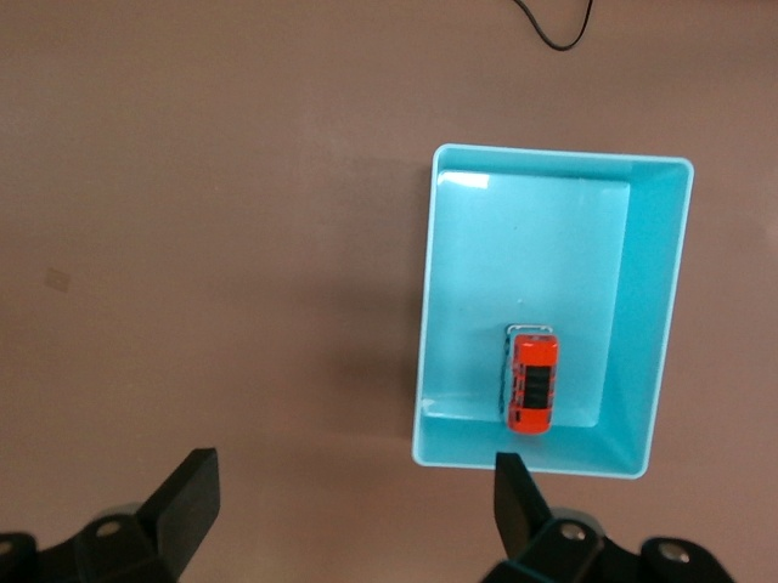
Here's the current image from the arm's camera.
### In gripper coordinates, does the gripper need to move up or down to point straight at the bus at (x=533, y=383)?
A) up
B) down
B

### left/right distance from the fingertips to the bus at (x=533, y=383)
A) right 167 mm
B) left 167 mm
A

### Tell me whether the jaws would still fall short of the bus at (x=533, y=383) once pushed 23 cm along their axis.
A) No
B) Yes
B

